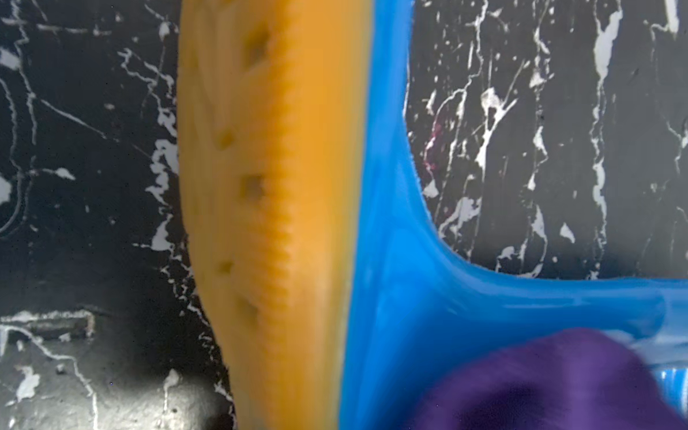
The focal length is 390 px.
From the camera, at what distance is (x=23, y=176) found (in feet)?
0.329

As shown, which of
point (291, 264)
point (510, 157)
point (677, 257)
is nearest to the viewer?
point (291, 264)

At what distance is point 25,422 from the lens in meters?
0.100

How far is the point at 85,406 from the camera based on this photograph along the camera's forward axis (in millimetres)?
107

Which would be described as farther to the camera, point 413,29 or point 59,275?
point 413,29

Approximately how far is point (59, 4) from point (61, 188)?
0.048 m

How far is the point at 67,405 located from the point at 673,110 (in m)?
0.289

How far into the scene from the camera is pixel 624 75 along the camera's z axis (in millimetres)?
204

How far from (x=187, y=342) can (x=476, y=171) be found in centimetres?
12.8

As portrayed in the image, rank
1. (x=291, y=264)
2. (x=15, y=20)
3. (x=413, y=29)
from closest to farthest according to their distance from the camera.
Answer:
(x=291, y=264) < (x=15, y=20) < (x=413, y=29)

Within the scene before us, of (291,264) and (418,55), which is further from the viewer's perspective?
(418,55)

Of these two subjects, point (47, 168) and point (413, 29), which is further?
point (413, 29)

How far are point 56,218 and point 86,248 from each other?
0.011 metres

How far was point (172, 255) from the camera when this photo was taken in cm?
11.8

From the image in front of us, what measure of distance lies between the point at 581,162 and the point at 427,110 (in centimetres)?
8.5

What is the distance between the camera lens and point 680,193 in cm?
22.7

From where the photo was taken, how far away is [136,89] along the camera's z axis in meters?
0.113

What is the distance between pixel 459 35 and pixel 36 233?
0.527 ft

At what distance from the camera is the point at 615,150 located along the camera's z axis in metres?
0.204

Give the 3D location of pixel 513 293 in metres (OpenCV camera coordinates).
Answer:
(0.072, 0.033, 0.178)

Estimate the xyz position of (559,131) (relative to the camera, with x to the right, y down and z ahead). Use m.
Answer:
(0.092, -0.033, 0.188)

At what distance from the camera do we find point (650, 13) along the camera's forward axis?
0.686ft

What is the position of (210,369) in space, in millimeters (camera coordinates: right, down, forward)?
(-46, 50, 124)
